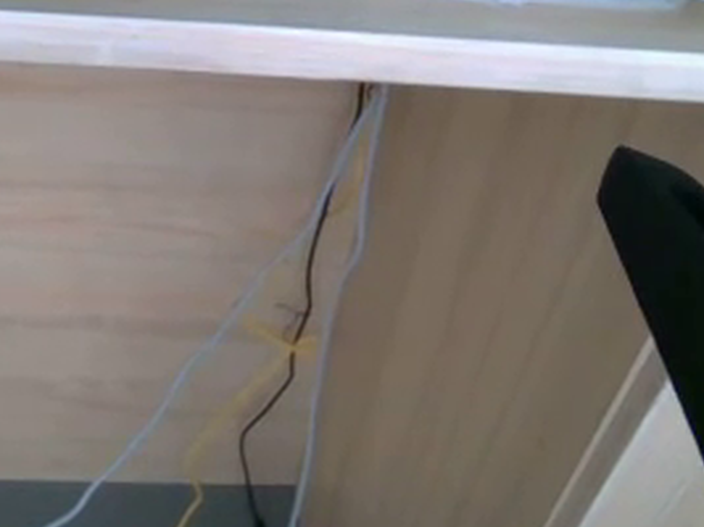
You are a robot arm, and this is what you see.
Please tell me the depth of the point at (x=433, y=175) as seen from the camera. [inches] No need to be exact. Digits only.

29

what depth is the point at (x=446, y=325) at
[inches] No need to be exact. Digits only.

28

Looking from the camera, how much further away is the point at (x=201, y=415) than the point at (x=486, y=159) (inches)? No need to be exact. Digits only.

19

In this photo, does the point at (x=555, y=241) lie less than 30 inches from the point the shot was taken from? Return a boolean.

true

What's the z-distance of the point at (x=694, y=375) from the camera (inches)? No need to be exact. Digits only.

5

